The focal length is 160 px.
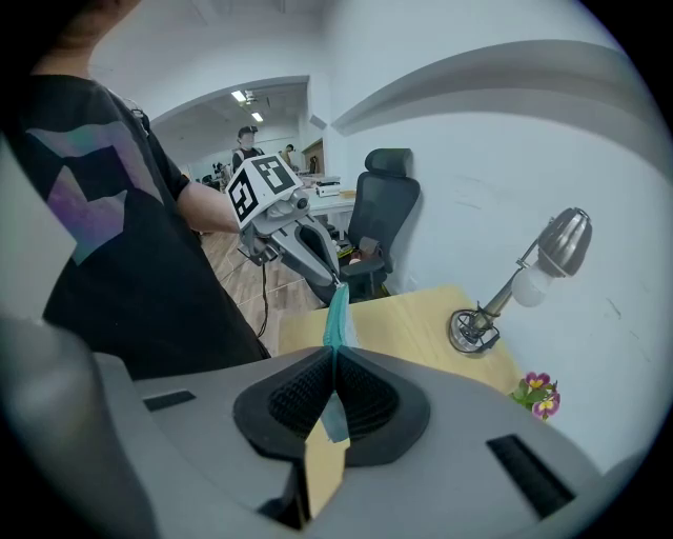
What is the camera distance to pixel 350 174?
1654 mm

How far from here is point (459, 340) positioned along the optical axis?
0.32 meters

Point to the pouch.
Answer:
[340,313]

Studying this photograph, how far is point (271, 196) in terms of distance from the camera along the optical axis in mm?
173

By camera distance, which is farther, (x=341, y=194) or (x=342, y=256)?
(x=341, y=194)

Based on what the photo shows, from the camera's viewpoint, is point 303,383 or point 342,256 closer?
point 303,383

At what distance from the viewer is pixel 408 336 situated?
372 mm

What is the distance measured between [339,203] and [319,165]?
2814 mm

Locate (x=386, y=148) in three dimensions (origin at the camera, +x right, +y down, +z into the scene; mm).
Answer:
(326, -752, 834)

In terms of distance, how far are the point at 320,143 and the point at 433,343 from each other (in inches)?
149.59

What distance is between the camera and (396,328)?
0.39 metres

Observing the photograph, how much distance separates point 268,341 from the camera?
1.14m

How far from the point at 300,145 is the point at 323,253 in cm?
534.8

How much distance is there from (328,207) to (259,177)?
112.0 cm

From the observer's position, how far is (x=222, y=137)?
2927mm

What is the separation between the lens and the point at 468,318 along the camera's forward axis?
0.35 m

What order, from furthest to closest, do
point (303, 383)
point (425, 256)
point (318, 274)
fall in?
1. point (425, 256)
2. point (318, 274)
3. point (303, 383)

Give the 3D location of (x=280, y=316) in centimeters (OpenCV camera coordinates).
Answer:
(-48.0, 42.3, 132.7)
